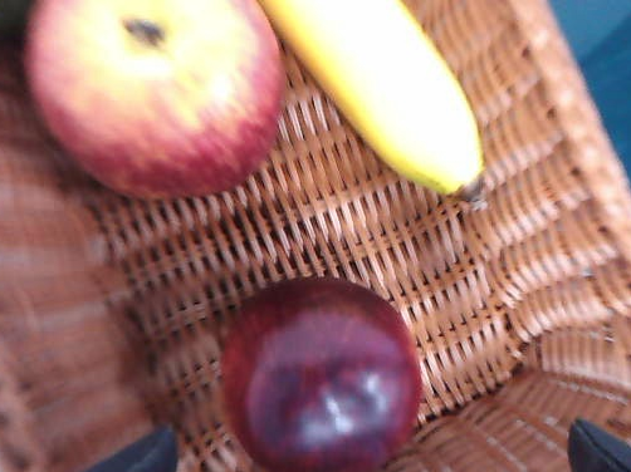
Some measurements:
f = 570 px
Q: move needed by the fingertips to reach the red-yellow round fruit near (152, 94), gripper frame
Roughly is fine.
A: 58 mm left, 69 mm up, 52 mm forward.
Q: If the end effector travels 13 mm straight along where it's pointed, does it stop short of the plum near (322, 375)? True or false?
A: True.
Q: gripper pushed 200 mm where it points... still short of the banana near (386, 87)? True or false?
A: False.
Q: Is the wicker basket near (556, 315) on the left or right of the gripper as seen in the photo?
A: Right.
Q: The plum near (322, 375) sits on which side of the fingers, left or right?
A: Left.
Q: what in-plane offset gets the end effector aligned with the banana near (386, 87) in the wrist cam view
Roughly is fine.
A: 3 mm right, 71 mm up.
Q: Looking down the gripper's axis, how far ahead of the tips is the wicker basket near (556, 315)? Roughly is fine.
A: 88 mm.
